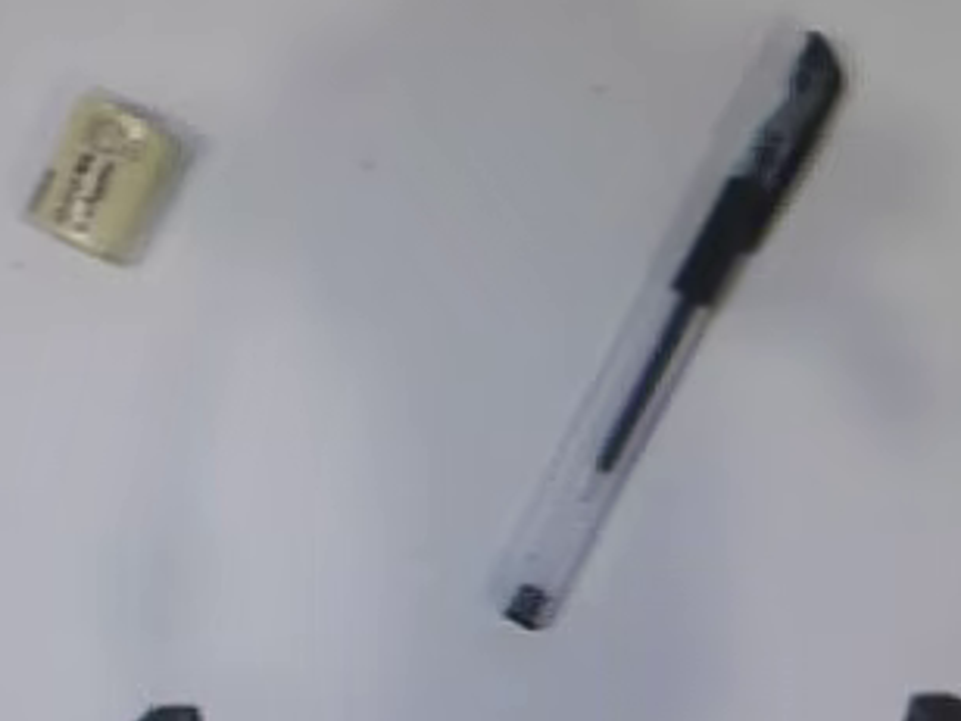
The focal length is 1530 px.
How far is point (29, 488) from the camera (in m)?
0.349
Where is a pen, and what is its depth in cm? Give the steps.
Position in the image: (734, 220)
Edge pixels: (520, 626), (823, 38)
Apparent size = sqrt((823 - 520)^2 + (626 - 38)^2) = 661 px
True size ≈ 14.9 cm
Depth = focal length * true size / apparent size = 1530 * 14.9 / 661 = 34.5 cm
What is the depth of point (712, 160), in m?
0.352
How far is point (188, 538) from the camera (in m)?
0.346
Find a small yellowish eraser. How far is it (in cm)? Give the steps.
Position in the image: (104, 185)
Edge pixels: (77, 244), (140, 111)
Apparent size = sqrt((140 - 77)^2 + (244 - 111)^2) = 147 px
True size ≈ 3.3 cm
Depth = focal length * true size / apparent size = 1530 * 3.3 / 147 = 34.3 cm
